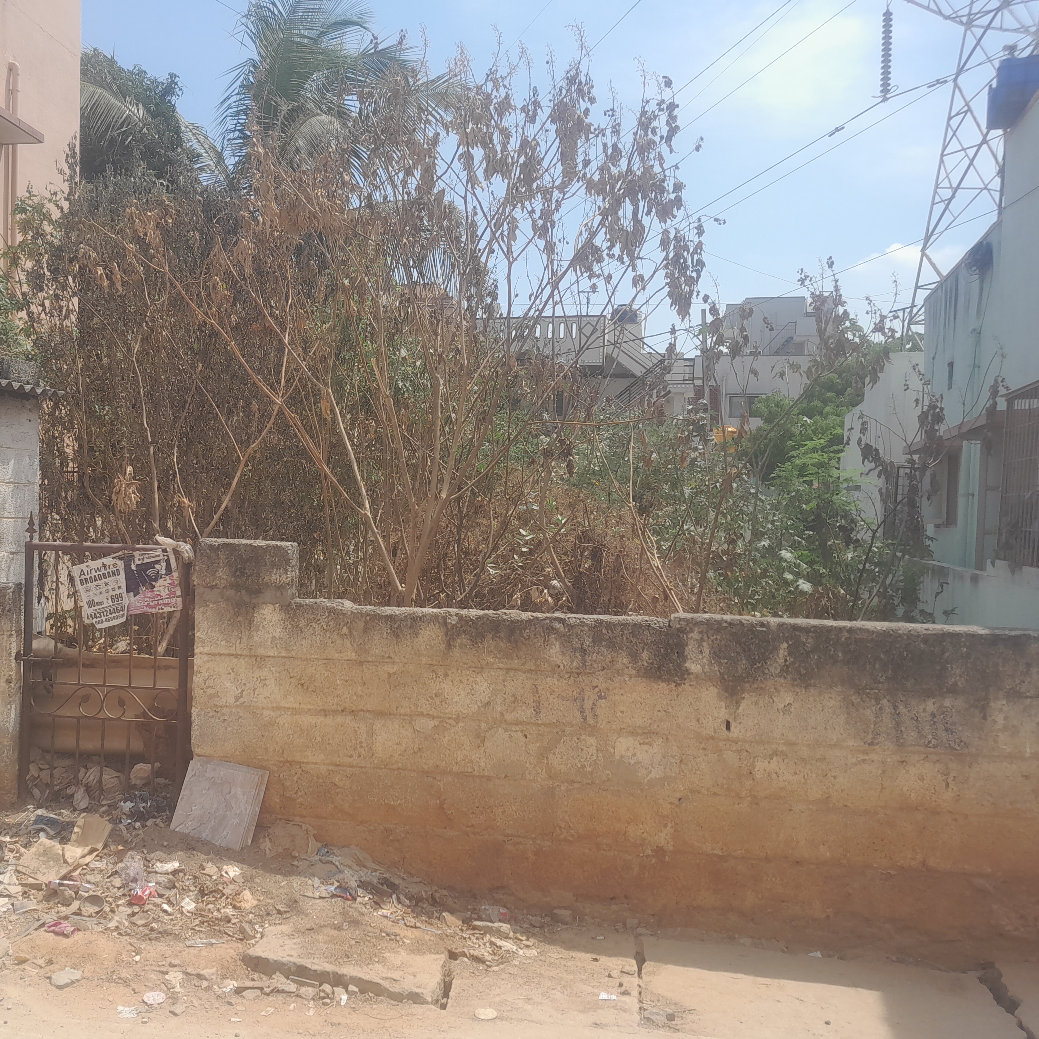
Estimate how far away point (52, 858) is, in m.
4.472
